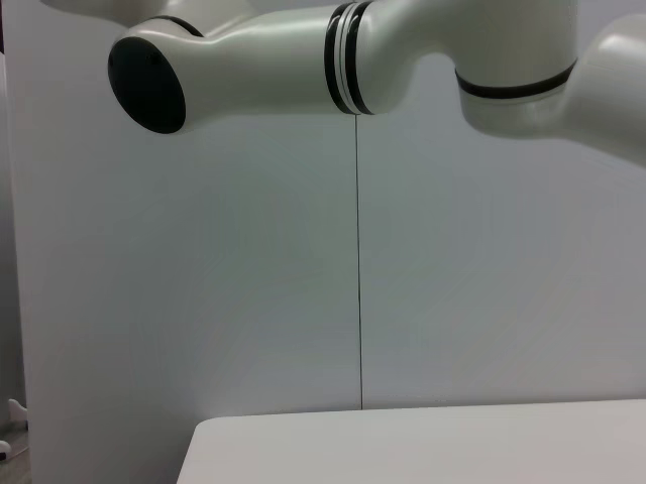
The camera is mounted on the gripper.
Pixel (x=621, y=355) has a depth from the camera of 31.7 in.
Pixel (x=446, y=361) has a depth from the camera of 31.4 in.
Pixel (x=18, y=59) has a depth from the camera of 27.1 in.
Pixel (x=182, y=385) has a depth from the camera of 30.4 in.
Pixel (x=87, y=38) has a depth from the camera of 26.6 in.
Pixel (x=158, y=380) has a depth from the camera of 30.2 in.
